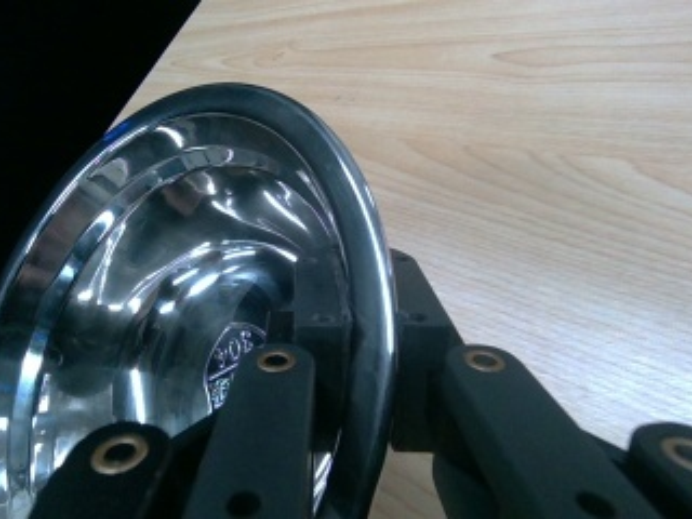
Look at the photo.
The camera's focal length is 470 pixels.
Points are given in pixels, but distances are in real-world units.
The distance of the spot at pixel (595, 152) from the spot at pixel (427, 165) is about 6.7 cm.
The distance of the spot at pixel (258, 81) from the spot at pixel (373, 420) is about 30.1 cm.
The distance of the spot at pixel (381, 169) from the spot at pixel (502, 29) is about 9.4 cm.
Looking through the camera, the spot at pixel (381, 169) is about 22.9 cm away.
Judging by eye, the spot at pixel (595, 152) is 18.5 cm from the camera.
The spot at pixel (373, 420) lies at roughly 7.1 cm from the camera.
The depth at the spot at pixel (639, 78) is 19.2 cm.
